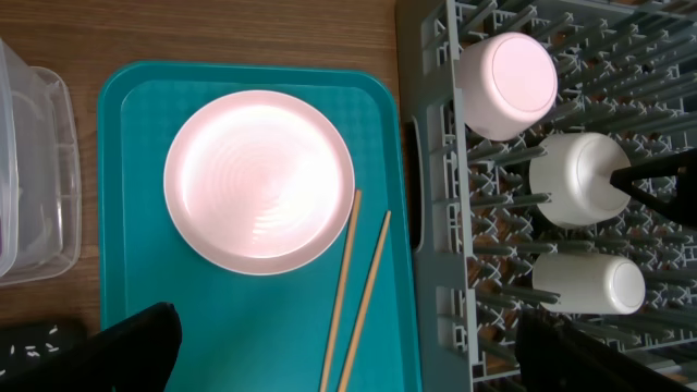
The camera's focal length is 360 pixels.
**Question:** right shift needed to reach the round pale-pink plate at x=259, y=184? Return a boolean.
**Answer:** false

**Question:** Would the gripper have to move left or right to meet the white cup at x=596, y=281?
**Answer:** right

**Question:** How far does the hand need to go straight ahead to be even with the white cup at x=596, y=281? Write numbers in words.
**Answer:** twenty-one centimetres

